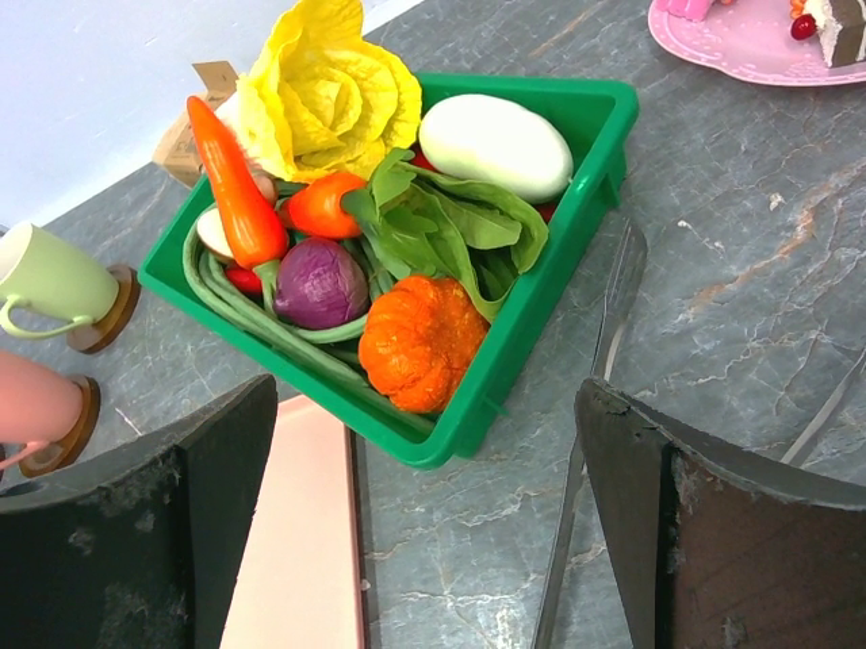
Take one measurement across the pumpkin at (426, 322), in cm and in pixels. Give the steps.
Actual size ≈ 7.5 cm
Endpoints: (387, 396), (451, 278)
Size in pixels = √((451 - 387)² + (396 - 278)²) = 134 px
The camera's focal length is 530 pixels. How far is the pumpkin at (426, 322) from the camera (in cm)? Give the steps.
Depth = focal length · actual size / size in pixels = 530 · 7.5 / 134 = 29.7 cm
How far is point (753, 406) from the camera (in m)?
0.260
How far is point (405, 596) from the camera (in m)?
0.303
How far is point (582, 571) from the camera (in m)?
0.266
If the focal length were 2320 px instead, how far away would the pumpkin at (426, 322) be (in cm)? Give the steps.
Depth = focal length · actual size / size in pixels = 2320 · 7.5 / 134 = 129.9 cm
